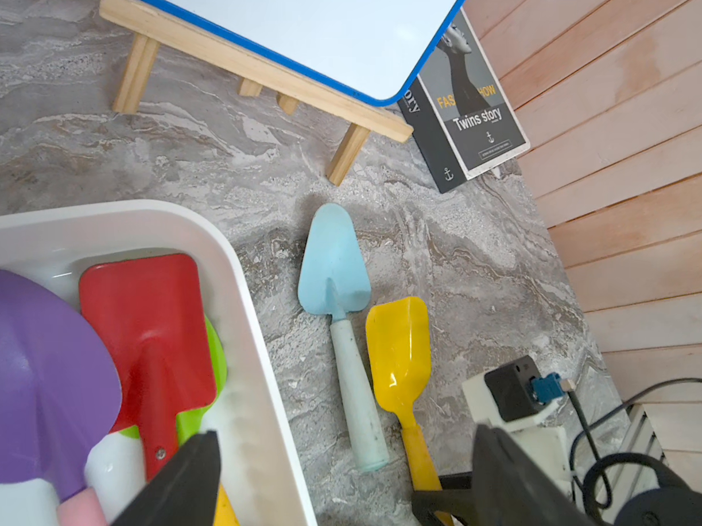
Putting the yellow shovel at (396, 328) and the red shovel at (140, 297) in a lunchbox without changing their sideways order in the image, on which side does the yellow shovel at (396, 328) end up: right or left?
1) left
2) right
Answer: 2
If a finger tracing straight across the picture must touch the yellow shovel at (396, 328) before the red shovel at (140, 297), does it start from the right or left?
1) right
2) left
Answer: 1
